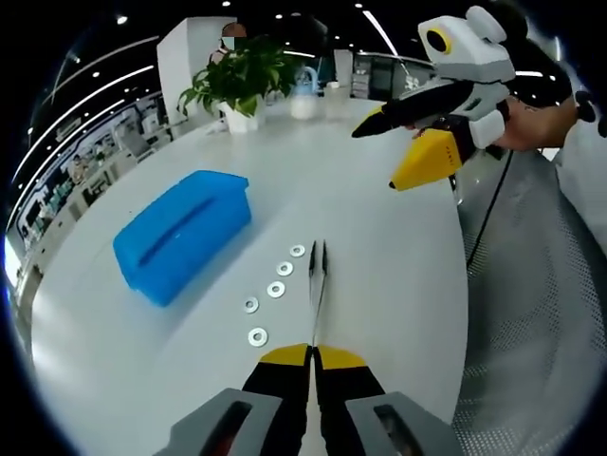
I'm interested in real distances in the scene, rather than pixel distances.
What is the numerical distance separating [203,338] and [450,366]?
21.8 centimetres

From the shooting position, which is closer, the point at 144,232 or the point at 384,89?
the point at 144,232

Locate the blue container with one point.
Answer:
(181, 232)

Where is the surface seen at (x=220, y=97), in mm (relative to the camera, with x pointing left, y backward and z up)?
(274, -417, 433)

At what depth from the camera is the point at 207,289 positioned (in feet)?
0.59

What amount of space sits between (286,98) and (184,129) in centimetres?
242.3

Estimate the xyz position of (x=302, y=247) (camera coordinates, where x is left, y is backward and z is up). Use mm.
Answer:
(13, -214, -2)

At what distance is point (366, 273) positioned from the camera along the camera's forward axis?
19.0 cm

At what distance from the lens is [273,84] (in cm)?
43.8

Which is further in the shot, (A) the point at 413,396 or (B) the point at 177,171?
(B) the point at 177,171

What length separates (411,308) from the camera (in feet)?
0.53

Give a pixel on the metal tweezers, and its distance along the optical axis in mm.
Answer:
(324, 263), 192 mm

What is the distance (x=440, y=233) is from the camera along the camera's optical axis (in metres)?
0.22

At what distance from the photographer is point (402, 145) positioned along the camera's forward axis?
0.43 metres

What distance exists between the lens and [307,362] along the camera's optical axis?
0.287ft

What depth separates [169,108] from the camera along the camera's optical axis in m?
1.79

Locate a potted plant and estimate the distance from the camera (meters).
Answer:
(241, 81), 0.381 meters

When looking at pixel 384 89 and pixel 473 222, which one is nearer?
pixel 473 222

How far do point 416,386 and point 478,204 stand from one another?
0.815 ft

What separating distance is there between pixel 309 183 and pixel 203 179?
0.541 feet
